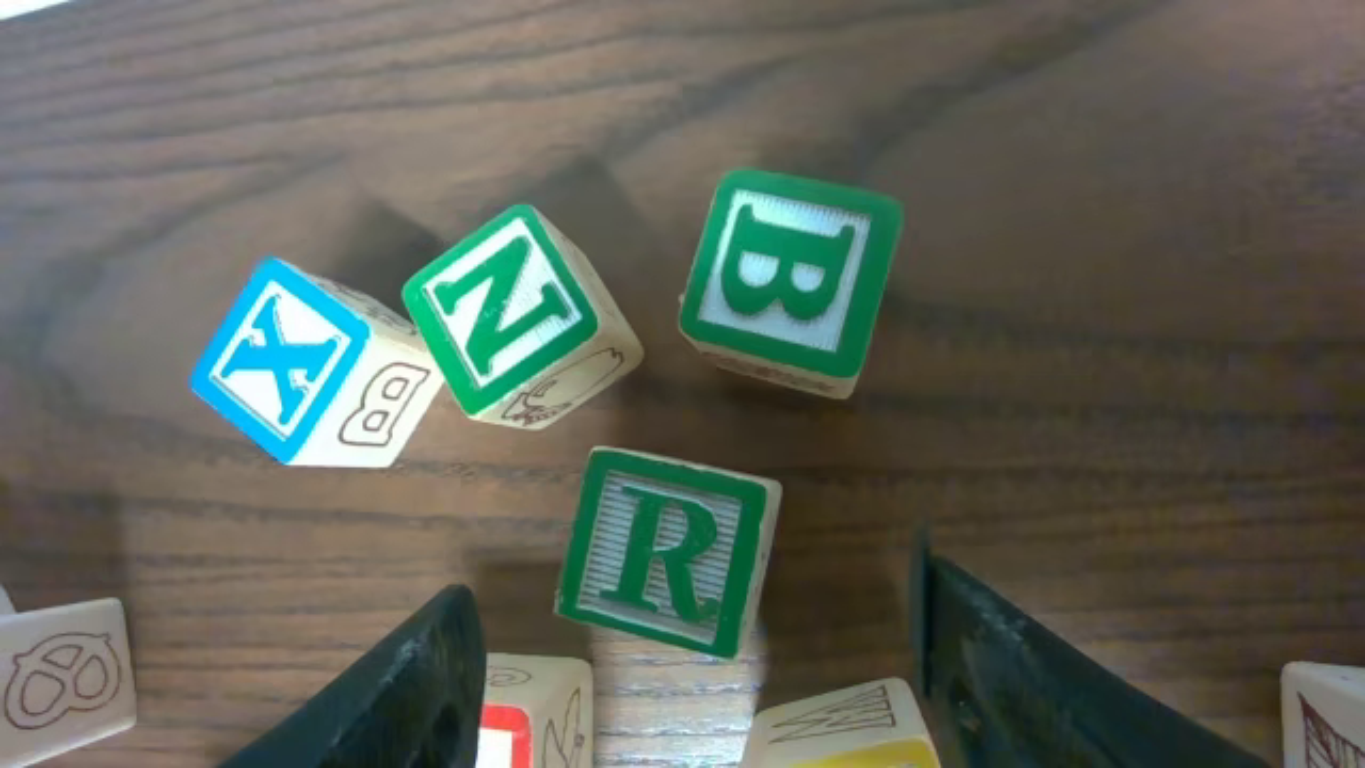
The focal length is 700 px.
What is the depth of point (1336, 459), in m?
0.12
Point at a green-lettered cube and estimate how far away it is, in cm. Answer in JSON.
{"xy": [798, 237], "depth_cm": 11.1}
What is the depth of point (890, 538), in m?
0.13
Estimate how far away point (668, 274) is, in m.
0.15
